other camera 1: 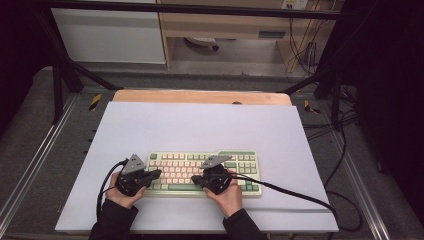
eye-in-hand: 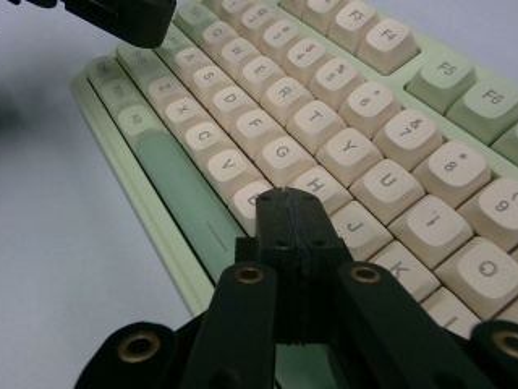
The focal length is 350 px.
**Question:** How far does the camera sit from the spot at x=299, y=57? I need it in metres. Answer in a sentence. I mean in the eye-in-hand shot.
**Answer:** The distance between the lens and the spot at x=299, y=57 is 0.149 meters.

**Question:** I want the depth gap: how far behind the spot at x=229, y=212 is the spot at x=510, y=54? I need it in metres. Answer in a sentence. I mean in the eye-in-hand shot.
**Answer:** Measured from the camera, the spot at x=510, y=54 sits behind the spot at x=229, y=212 by 0.050 meters.

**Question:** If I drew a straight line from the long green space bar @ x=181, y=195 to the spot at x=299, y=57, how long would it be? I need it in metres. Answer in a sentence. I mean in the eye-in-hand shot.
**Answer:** The distance separating the long green space bar @ x=181, y=195 and the spot at x=299, y=57 is roughly 0.077 meters.

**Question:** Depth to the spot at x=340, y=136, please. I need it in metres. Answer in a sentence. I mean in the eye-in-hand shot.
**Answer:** The estimated depth of the spot at x=340, y=136 from the camera is 0.127 meters.

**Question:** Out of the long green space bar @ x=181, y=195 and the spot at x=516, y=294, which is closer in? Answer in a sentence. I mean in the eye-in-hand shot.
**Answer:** The nearer to the camera, of the long green space bar @ x=181, y=195 and the spot at x=516, y=294, is the spot at x=516, y=294.

